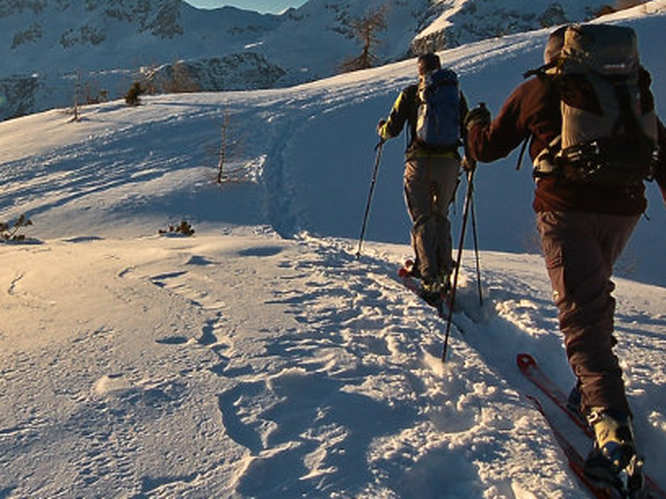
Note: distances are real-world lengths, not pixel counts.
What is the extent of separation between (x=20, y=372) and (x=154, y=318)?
1179mm

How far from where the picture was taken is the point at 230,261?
21.1ft

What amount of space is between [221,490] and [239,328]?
6.21 feet

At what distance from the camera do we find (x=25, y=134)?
16.6 metres

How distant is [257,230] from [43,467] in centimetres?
652

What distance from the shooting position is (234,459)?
304 centimetres

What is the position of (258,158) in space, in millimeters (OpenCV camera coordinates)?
(-1639, -1826, 12804)

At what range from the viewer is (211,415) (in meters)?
3.41

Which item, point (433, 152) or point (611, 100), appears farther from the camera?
point (433, 152)

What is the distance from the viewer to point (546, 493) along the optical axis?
10.6 feet

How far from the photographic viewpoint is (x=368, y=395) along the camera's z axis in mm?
3872

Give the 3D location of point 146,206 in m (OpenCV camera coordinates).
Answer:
(-3.23, -0.72, 10.38)

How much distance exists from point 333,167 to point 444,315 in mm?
7450

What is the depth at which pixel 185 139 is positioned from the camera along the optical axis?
14215 millimetres

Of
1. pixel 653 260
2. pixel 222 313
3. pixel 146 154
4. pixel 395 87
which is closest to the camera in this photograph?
pixel 222 313

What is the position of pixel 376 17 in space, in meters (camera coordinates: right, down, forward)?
(1.26, -8.87, 24.85)

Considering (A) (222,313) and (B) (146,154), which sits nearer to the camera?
(A) (222,313)

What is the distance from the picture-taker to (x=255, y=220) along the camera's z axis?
32.8ft

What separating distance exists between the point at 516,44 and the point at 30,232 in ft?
40.6

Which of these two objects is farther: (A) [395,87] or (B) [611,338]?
(A) [395,87]

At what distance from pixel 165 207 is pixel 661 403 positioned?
302 inches

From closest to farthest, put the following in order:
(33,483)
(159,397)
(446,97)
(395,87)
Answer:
(33,483)
(159,397)
(446,97)
(395,87)

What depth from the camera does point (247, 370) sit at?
3.95m
